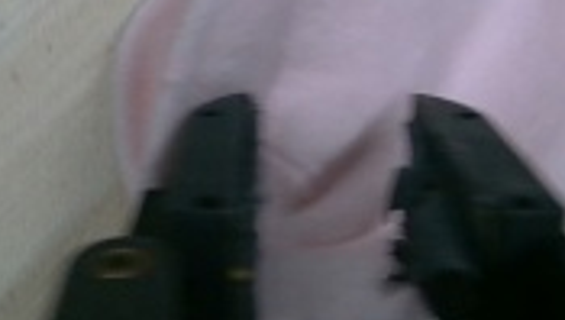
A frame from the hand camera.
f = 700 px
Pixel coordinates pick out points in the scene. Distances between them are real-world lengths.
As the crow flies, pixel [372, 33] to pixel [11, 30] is 0.063 m.
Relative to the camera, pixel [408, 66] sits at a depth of 0.112 m.
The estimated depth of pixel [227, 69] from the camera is 0.106 m.
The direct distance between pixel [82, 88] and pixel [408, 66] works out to 0.055 m.
